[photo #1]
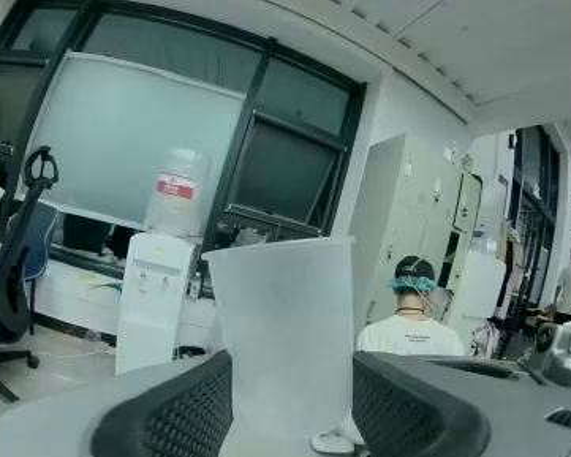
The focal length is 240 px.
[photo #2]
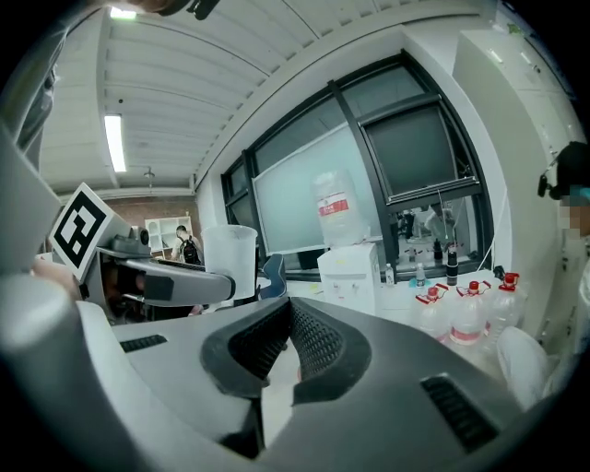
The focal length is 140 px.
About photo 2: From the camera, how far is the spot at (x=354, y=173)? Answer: Approx. 4 feet
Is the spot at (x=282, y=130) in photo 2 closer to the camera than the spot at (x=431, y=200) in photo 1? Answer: No
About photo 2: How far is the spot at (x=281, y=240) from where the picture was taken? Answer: Approx. 6 feet
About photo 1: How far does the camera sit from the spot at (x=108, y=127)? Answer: Approx. 5 feet
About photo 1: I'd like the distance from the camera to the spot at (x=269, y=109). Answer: Approx. 6 feet
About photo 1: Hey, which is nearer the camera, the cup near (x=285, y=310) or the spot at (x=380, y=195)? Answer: The cup near (x=285, y=310)
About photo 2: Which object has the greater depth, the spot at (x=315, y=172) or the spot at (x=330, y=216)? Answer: The spot at (x=315, y=172)
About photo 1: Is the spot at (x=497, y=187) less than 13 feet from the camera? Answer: Yes
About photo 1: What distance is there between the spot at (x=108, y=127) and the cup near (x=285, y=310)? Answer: Approx. 7 feet
